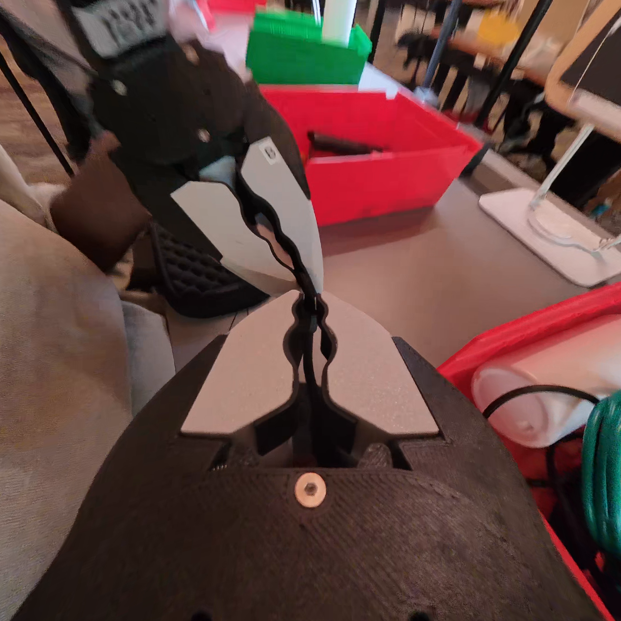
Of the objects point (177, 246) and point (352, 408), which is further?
point (177, 246)

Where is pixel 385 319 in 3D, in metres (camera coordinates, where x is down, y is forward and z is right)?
(0.010, 0.308, 0.088)

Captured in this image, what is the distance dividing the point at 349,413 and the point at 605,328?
33.1cm

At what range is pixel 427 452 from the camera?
2.38 inches

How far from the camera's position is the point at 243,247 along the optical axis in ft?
0.466

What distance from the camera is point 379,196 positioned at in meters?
0.377

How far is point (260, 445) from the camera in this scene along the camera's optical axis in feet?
0.229

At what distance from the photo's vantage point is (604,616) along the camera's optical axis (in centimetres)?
14.2

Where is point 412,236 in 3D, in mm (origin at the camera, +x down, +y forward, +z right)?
(-115, 404, 159)

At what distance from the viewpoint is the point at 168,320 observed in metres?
0.269

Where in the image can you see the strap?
[304,285]

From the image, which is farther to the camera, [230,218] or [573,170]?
[573,170]

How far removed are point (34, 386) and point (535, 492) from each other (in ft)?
1.192

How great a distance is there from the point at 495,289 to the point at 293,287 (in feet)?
1.111

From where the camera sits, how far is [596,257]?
430 millimetres

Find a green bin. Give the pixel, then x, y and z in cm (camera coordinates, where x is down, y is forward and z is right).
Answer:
(302, 57), at (-61.3, 63.1, -1.8)

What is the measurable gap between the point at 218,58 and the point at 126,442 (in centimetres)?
18.0

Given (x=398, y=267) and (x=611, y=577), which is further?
(x=398, y=267)

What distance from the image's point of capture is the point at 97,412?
0.511ft
